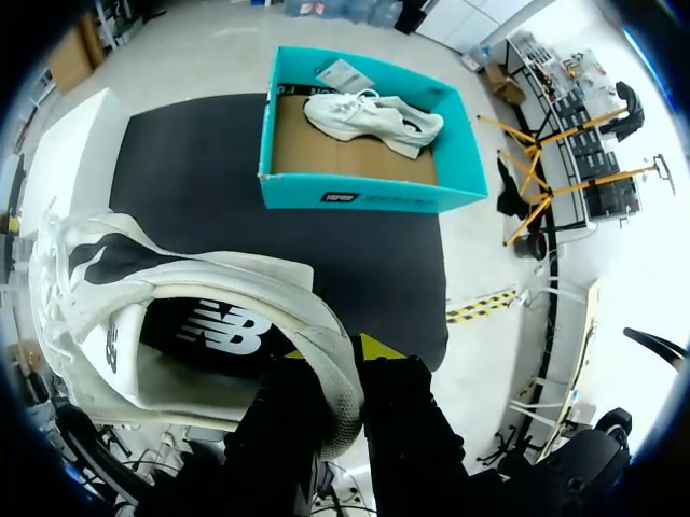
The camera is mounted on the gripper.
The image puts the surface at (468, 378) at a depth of 1476 millimetres.
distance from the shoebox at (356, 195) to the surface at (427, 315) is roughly 323 millimetres
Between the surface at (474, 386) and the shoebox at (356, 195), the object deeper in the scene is the surface at (474, 386).
